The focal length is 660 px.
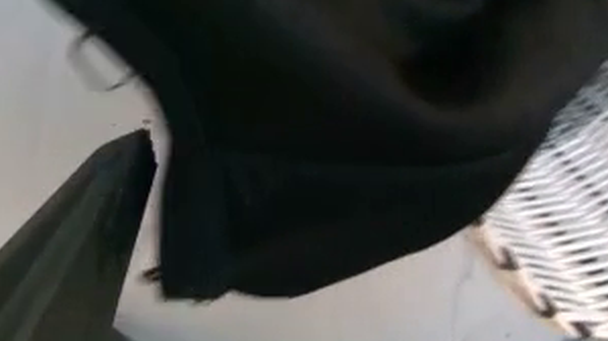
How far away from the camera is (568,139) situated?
38.4 cm

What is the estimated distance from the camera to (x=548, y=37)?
15.7 cm

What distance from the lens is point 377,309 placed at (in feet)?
2.83

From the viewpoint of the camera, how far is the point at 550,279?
311 mm

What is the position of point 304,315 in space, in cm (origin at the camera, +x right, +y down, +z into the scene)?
(0.2, 18.2, 82.8)

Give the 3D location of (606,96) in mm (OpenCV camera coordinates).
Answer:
(186, -45, 388)

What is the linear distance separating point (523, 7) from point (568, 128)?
0.25 metres

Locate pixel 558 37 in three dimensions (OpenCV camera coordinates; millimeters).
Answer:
(63, -33, 158)

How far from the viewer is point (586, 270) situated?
0.32 metres

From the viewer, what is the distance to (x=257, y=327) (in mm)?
811

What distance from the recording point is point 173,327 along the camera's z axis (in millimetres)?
772

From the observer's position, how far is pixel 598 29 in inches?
6.55

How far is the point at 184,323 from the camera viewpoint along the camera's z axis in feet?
2.54
